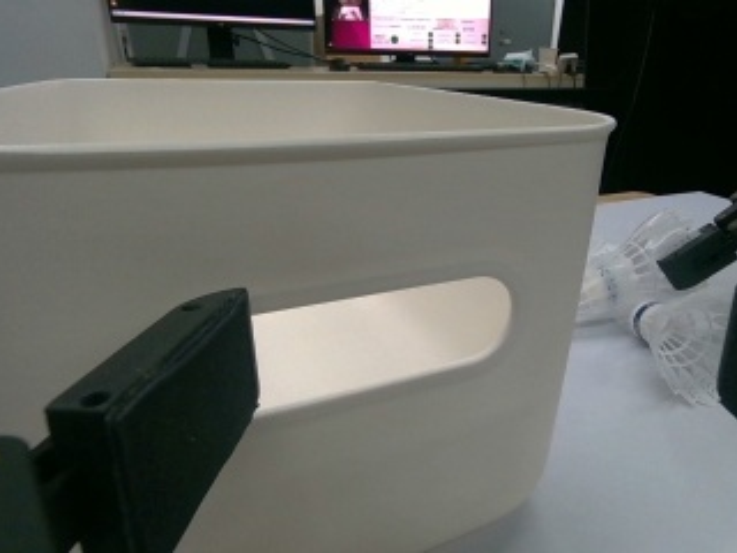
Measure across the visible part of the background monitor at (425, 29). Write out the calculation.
Actual size ~ 58.8 cm
Opposite edges: (325, 29), (489, 29)
Size in pixels = 489 - 325 = 164 px
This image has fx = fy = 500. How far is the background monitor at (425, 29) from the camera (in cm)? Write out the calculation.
Distance from the camera = focal length * actual size / size in pixels = 500 * 58.8 / 164 = 179.3 cm
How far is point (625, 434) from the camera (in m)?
0.240
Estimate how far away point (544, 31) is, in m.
2.416
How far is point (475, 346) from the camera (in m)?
0.245
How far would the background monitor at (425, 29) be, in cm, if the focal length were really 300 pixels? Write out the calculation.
Distance from the camera = focal length * actual size / size in pixels = 300 * 58.8 / 164 = 107.6 cm
